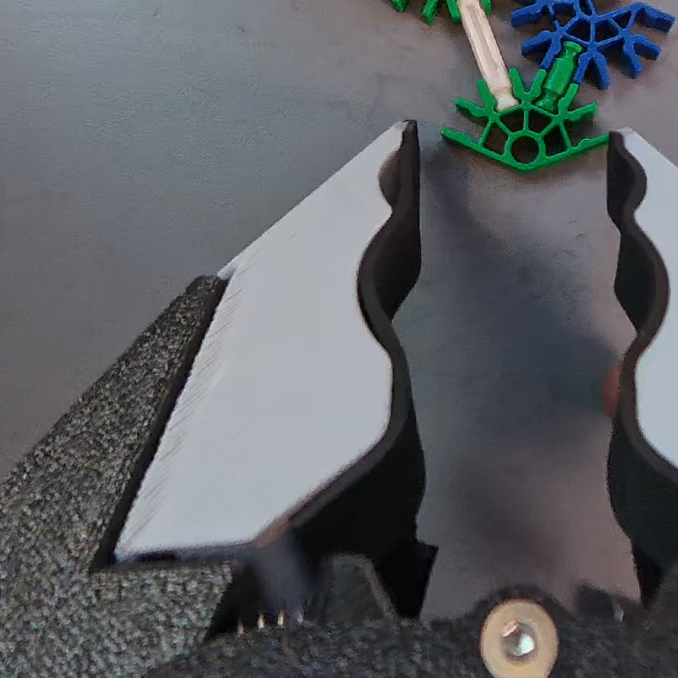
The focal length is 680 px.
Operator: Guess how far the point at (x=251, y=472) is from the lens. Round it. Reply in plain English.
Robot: Its depth is about 8 cm.
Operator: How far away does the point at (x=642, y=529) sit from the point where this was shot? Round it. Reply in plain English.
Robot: 7 cm, roughly.
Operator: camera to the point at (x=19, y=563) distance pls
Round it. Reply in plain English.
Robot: Close to 8 cm.
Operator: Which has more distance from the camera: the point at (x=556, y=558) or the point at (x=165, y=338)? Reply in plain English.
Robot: The point at (x=556, y=558), by depth.
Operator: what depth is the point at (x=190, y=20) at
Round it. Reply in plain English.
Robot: It's about 16 cm away.
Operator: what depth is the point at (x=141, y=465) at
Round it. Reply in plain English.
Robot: Roughly 8 cm from the viewpoint.
